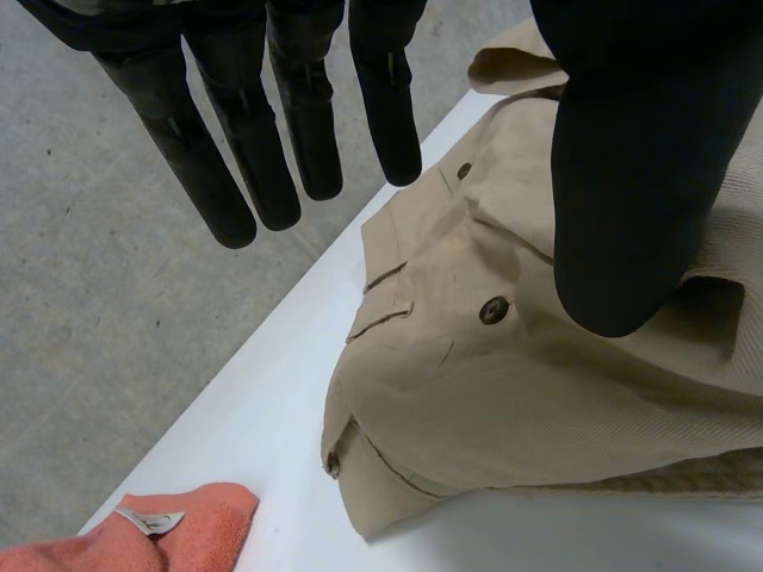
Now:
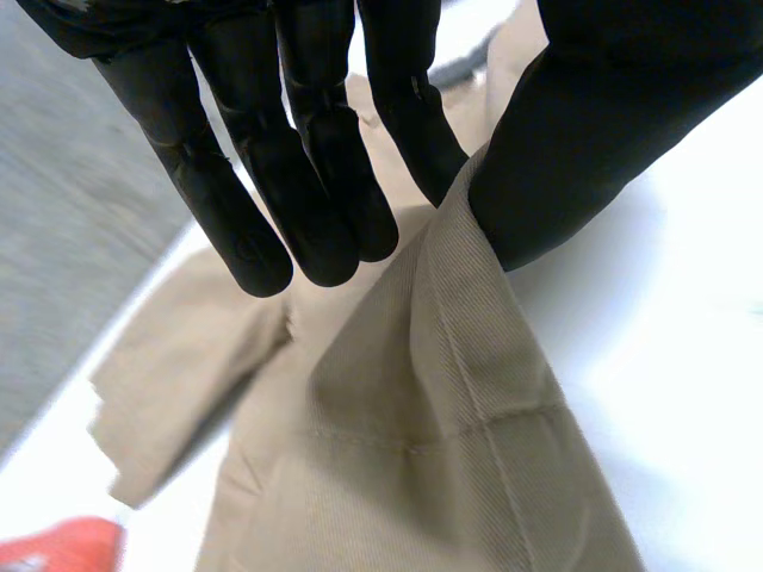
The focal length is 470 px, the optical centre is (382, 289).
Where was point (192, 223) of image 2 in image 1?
[351, 223]
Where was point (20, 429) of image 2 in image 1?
[188, 401]
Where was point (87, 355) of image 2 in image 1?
[248, 341]
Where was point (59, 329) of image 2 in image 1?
[227, 313]
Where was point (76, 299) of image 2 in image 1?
[244, 287]
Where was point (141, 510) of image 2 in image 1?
[276, 485]
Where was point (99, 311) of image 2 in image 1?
[262, 301]
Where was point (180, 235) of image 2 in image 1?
[339, 234]
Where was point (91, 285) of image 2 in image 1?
[257, 275]
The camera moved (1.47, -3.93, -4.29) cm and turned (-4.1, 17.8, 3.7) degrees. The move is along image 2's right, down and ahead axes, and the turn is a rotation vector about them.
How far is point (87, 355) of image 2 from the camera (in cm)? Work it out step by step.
Same point in image 1: (248, 341)
Lens distortion: small
Corrected for the turn = (248, 341) rotated by (4.1, -17.8, -3.7) degrees = (73, 327)
Shift in y = 327 - 355 = -28 px
Pixels from centre = 327 - 289 = 38 px
Depth = (focal length * move down - pixels from centre * move ahead) / shift = (470 * (-3.93) - 38 * (-4.29)) / (-28) = (-1847.1 - (-163.02)) / (-28) = -1684.08 / (-28) = 60.1 cm
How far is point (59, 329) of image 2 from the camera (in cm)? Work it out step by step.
Same point in image 1: (227, 313)
Lens distortion: small
Corrected for the turn = (227, 313) rotated by (4.1, -17.8, -3.7) degrees = (42, 297)
Shift in y = 297 - 329 = -32 px
Pixels from centre = 297 - 289 = 8 px
Depth = (focal length * move down - pixels from centre * move ahead) / shift = (470 * (-3.93) - 8 * (-4.29)) / (-32) = (-1847.1 - (-34.32)) / (-32) = -1812.78 / (-32) = 56.6 cm
